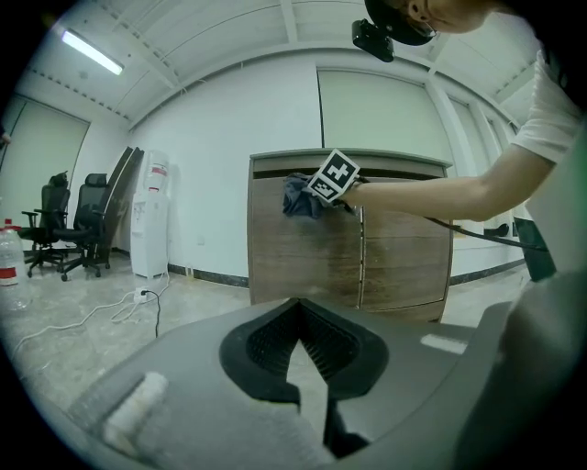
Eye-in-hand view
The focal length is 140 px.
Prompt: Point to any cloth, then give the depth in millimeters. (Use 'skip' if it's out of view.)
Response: (298, 195), 415 mm

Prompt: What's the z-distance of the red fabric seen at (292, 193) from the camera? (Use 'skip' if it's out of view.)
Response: skip

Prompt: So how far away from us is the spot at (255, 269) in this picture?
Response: Approximately 460 mm.

